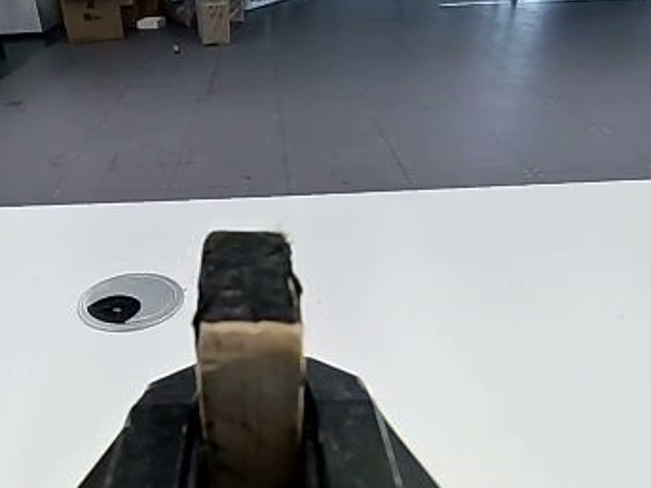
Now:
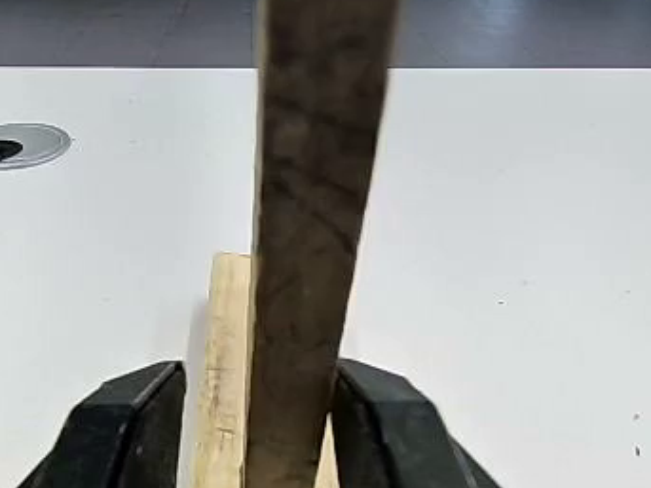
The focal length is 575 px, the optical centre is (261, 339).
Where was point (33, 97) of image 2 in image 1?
[134, 240]
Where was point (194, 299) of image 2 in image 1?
hidden
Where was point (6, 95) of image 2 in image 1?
[109, 239]
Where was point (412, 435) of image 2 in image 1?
on the gripper
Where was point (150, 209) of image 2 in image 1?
hidden
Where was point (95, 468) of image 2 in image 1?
on the gripper
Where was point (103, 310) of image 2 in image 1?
out of view
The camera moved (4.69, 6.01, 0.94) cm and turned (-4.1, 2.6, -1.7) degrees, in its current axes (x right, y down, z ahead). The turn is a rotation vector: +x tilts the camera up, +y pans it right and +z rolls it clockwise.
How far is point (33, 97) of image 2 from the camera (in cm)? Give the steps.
Same point in image 1: (134, 240)
Lens distortion: small
Without the rotation = (134, 240) rotated by (4.1, -2.6, 1.7) degrees = (108, 191)
Shift in y = 191 - 97 = 94 px
Pixels from centre = 191 - 339 = -148 px
Depth = (focal length · move down - pixels from centre · move ahead) / shift = (575 · 6.01 - (-148) · 0.94) / 94 = (3455.75 - (-139.12)) / 94 = 3594.87 / 94 = 38.2 cm
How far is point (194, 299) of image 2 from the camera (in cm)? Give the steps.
Same point in image 1: hidden, so can't triangulate
Depth ≈ 22.4 cm
